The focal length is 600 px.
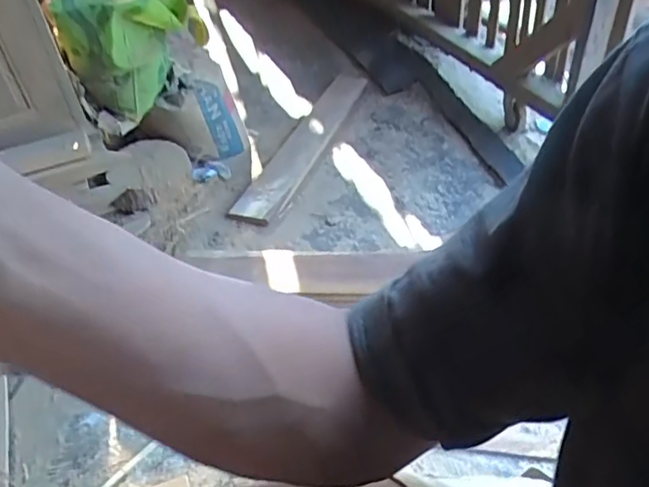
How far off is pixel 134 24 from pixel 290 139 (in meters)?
0.418

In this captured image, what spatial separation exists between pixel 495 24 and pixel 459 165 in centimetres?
34.6

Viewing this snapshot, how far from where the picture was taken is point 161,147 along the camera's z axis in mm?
1251

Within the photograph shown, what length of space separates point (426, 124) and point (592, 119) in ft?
3.761

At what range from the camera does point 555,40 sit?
3.852 feet

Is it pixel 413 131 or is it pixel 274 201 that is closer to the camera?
pixel 274 201

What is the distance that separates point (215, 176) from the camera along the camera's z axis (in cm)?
128.9

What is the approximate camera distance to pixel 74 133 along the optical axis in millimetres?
1129

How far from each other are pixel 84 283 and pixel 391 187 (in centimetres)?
105.9

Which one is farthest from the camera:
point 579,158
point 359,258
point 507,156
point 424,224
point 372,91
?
point 372,91

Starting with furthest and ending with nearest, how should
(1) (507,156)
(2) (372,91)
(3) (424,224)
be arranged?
(2) (372,91) → (1) (507,156) → (3) (424,224)

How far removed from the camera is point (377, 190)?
48.33 inches

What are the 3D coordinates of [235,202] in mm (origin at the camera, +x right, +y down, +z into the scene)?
(-178, -82, 1196)

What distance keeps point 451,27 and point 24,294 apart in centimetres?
142.5

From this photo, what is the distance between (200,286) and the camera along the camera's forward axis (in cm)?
26.3

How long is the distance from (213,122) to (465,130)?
0.553 m

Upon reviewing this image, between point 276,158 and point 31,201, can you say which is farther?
point 276,158

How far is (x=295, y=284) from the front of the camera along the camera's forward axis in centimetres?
104.4

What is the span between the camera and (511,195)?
11.52 inches

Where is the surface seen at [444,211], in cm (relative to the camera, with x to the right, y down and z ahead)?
(23.5, -6.2, 116.9)

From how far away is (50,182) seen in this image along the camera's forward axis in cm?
104.7

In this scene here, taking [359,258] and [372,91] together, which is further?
[372,91]

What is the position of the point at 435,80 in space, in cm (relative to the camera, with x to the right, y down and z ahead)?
(28.0, -40.9, 150.7)
